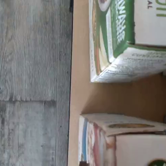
Which is further off, the tan board seen at (79, 69) or the green-and-white box seen at (120, 41)?
Answer:
The tan board
Report the depth value at the surface at (162, 77). Answer in millimetres. Roughly is fine.
Answer:
321 mm
distance camera the surface at (48, 134)
Answer in millimetres. Roughly is fine.
Answer:
383 mm
